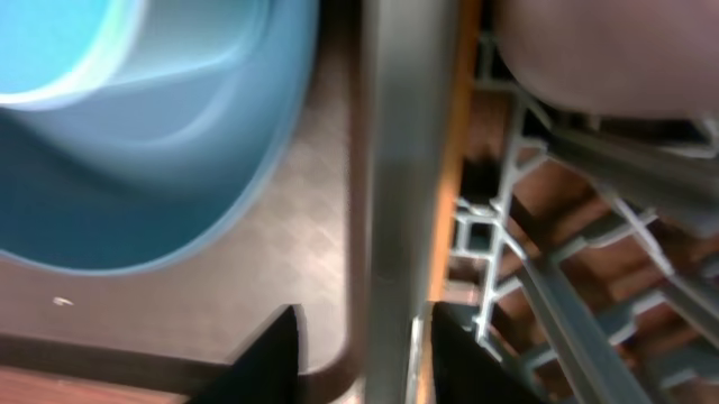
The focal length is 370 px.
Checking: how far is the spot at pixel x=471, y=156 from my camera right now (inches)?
About 5.6 in.
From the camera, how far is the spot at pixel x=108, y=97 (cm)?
About 15.6 cm.
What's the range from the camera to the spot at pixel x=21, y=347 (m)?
The spot at pixel x=21, y=347 sits about 0.222 m away.
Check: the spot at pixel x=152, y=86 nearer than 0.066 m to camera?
no
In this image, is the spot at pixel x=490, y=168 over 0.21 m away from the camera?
no
